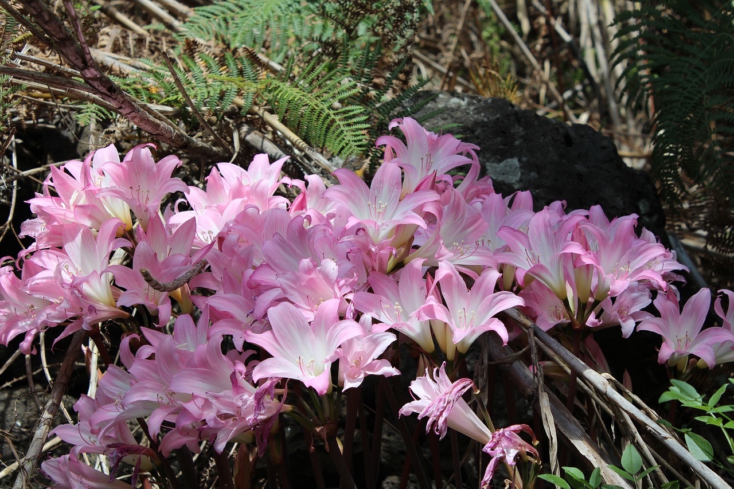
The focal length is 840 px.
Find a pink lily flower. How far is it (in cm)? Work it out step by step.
Location: (303, 344)
Opposite edges: (252, 372), (355, 322)
Apparent span = sqrt((355 - 252)^2 + (372 - 322)^2) = 114 px
True span ≈ 8.7 cm
Distance from the camera = focal length * true span / apparent span = 840 * 8.7 / 114 = 64.1 cm
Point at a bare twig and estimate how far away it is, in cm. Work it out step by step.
Location: (553, 411)
Opposite edges: (484, 336), (627, 488)
Apparent span = sqrt((627 - 484)^2 + (488 - 336)^2) = 209 px
True span ≈ 17.3 cm
Distance from the camera = focal length * true span / apparent span = 840 * 17.3 / 209 = 69.5 cm
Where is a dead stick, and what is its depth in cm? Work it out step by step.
Location: (49, 412)
Opposite edges: (18, 488), (81, 331)
Apparent span = sqrt((81 - 18)^2 + (488 - 331)^2) = 169 px
True span ≈ 15.3 cm
Distance from the camera = focal length * true span / apparent span = 840 * 15.3 / 169 = 76.0 cm
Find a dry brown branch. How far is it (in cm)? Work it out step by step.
Location: (617, 400)
Opposite edges: (507, 310), (725, 486)
Apparent span = sqrt((725 - 507)^2 + (486 - 310)^2) = 280 px
True span ≈ 22.3 cm
Distance from the camera = focal length * true span / apparent span = 840 * 22.3 / 280 = 66.9 cm
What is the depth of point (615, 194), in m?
1.021
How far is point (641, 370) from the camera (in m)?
0.995
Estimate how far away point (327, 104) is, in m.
0.982
